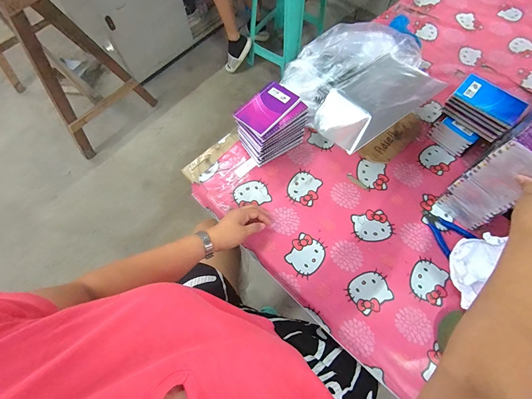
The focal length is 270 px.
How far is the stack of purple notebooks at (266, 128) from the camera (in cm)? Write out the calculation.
Opposite edges: (242, 146), (300, 98)
Actual span ≈ 17.5 cm
Span in pixels = √((300 − 242)² + (146 − 98)²) = 75 px
Distance from the camera = focal length × actual span / span in pixels = 270 × 17.5 / 75 = 63.0 cm
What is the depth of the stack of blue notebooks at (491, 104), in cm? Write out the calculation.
Opposite edges: (456, 89), (514, 126)
Actual span ≈ 15.4 cm
Span in pixels = √((514 − 456)² + (126 − 89)²) = 69 px
Distance from the camera = focal length × actual span / span in pixels = 270 × 15.4 / 69 = 60.3 cm
